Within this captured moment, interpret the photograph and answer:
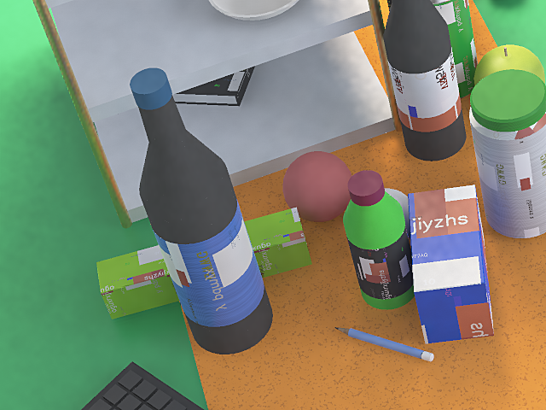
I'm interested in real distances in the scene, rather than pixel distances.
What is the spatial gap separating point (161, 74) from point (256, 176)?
0.34 metres

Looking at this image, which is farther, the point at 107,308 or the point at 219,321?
the point at 107,308

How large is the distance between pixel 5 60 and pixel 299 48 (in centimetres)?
44.3

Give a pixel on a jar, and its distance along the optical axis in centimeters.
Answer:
[511,150], 142.8 centimeters

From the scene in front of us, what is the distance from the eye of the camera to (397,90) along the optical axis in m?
1.56

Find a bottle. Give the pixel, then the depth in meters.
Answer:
[199, 226], 1.374 meters

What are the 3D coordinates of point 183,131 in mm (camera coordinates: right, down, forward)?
(-72, -59, 1341)

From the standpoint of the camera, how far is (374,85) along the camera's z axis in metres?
1.67

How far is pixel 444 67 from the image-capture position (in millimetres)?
1531

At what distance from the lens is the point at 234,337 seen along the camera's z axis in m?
1.48

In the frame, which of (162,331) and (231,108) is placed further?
(231,108)

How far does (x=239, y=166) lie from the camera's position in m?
1.63

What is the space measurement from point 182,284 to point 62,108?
40.6 centimetres

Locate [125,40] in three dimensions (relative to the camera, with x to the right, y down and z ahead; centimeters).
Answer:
(-13.9, -15.5, 157.8)

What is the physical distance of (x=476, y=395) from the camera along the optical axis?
1.41 metres

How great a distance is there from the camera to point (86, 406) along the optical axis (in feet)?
4.82

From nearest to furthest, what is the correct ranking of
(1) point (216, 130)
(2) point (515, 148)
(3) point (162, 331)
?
(2) point (515, 148), (3) point (162, 331), (1) point (216, 130)

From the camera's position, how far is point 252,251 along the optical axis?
1454 mm

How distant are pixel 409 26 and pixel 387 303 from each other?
248 mm
